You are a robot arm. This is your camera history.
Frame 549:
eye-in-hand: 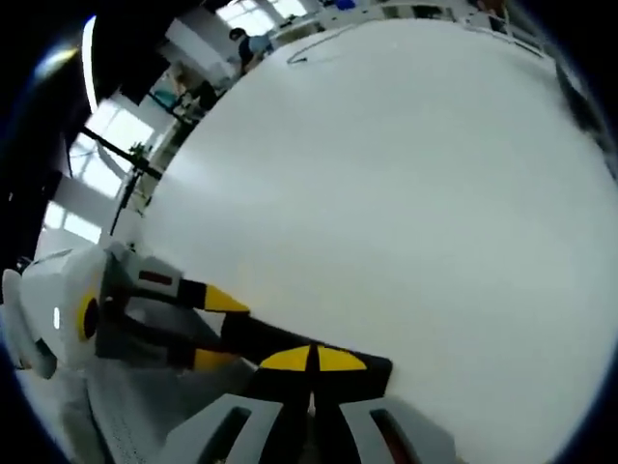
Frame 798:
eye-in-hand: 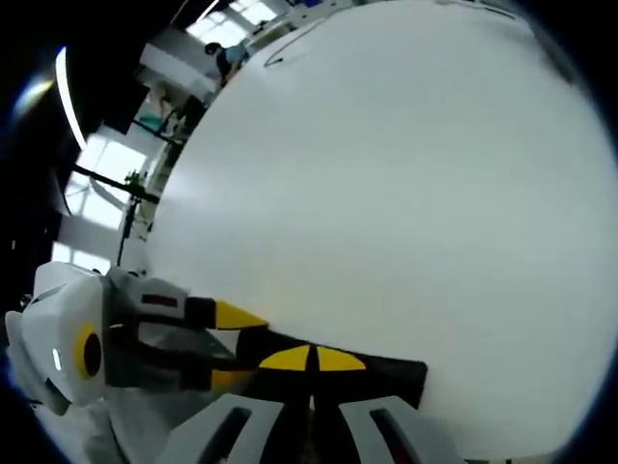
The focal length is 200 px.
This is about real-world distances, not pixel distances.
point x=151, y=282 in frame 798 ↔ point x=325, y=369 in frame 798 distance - 11.8 cm.
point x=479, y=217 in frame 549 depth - 11.2 cm.
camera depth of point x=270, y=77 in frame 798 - 36.8 cm.
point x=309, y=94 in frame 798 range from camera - 23.7 cm.
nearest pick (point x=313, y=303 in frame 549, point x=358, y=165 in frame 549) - Point x=313, y=303 in frame 549.
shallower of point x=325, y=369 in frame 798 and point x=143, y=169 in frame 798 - Point x=325, y=369 in frame 798.
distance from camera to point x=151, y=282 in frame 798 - 10.3 cm.
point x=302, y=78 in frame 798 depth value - 27.1 cm.
